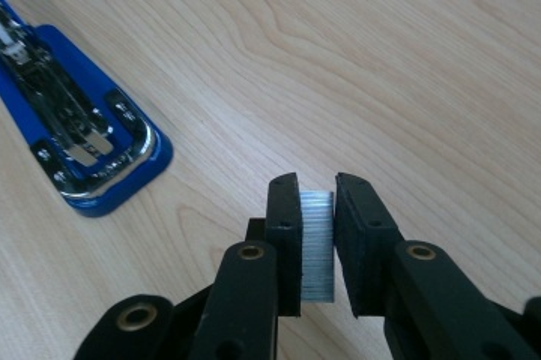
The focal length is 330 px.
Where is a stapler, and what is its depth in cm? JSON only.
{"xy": [101, 147], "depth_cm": 14.2}
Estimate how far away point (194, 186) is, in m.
0.167
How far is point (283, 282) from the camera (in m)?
0.078
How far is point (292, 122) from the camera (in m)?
0.179
